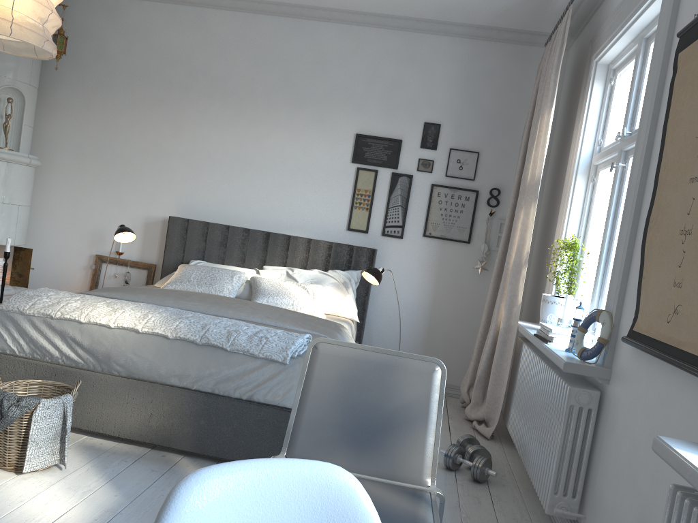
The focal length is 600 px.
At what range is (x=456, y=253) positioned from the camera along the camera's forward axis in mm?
4701

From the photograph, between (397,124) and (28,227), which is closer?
(397,124)

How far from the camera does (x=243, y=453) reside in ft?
8.83

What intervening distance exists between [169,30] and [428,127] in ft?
7.41

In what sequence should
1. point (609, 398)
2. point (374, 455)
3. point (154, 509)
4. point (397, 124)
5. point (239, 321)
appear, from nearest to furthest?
point (374, 455) → point (154, 509) → point (609, 398) → point (239, 321) → point (397, 124)

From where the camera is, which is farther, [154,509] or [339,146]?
[339,146]

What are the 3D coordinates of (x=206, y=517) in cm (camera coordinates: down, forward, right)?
(27, 67, -16)

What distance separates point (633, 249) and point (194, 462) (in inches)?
81.8

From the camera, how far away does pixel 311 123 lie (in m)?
4.80

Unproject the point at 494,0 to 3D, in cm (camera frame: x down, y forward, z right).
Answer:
(-182, 404, 97)

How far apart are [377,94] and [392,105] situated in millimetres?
152

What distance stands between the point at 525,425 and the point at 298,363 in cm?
131

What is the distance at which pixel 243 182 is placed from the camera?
4.90 m

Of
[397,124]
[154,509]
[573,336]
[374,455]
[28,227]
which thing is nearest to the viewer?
[374,455]

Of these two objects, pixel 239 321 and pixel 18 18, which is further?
pixel 239 321

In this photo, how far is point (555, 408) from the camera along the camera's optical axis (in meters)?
2.64

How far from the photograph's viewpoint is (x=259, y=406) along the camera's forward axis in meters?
2.67

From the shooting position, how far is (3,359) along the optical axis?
2818mm

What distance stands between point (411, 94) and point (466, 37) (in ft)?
1.94

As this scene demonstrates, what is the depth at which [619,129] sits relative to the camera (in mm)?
3299

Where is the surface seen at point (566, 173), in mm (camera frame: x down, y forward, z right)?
(-615, 3763, 1356)

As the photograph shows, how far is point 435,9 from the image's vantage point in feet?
14.3

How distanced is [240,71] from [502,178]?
2248 mm
